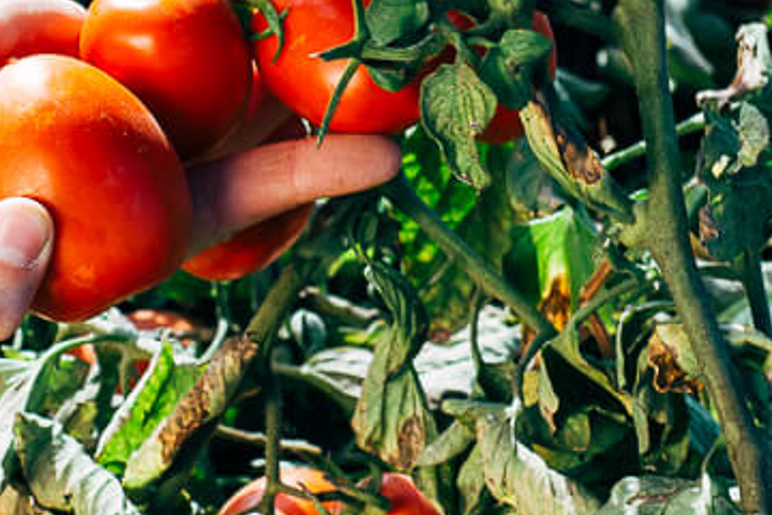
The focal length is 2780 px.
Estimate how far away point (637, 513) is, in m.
0.66
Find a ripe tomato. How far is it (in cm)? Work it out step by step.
Pixel: (78, 179)
Endpoints: (1, 67), (153, 284)
Apparent span = √((153 - 1)² + (284 - 67)²) = 265 px
Physical span ≈ 6.5 cm
Distance from the camera = focal length × physical span / apparent span = 2780 × 6.5 / 265 = 68.2 cm
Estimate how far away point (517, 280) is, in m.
0.76
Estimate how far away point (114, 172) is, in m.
0.68
